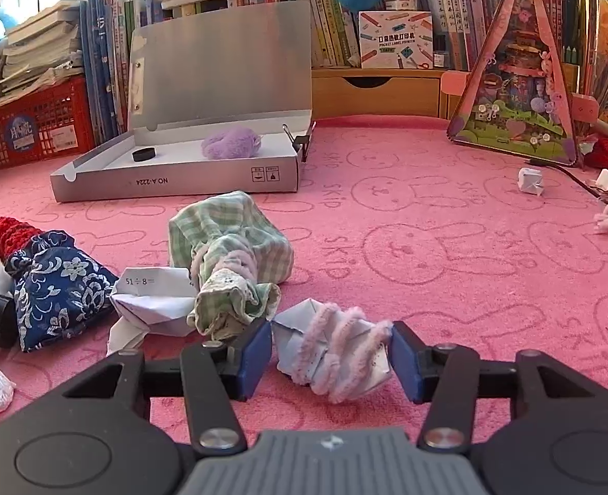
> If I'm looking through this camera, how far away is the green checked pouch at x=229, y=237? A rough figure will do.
~20 centimetres
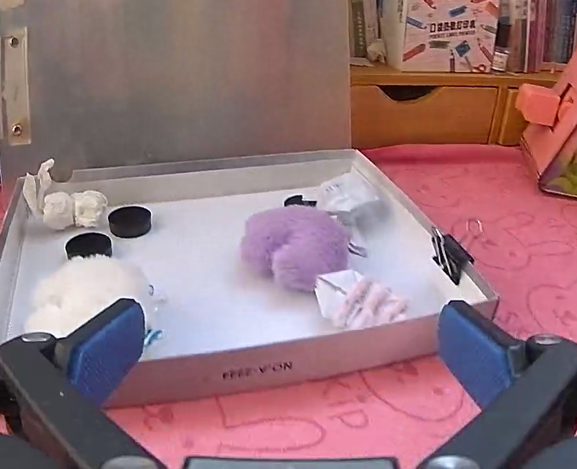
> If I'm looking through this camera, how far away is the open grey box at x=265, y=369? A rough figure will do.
~28 centimetres
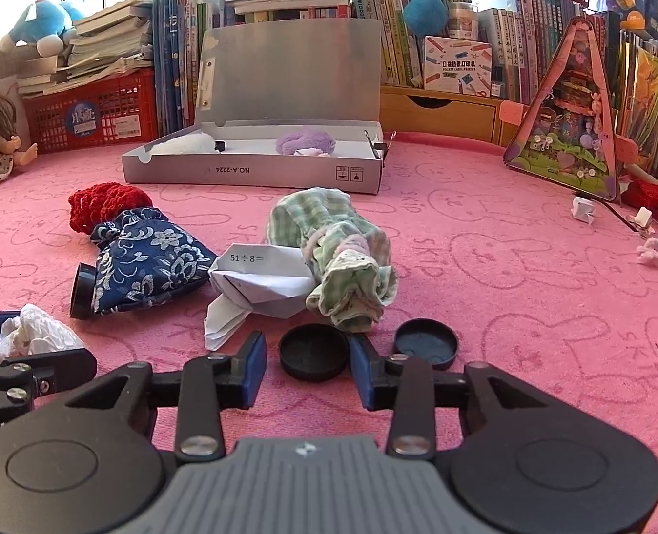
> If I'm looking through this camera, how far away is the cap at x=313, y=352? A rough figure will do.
~17 centimetres
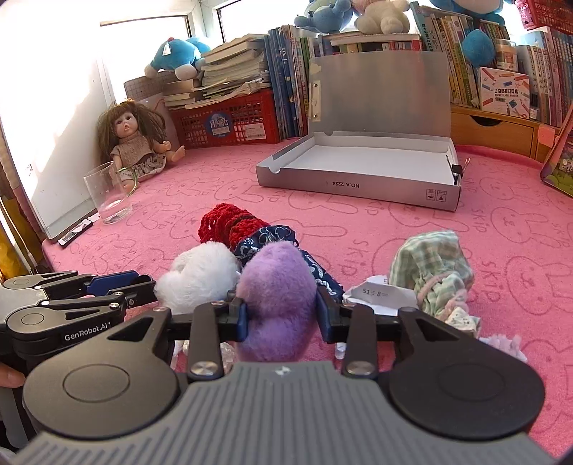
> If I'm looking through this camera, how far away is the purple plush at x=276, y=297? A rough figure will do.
~11 centimetres
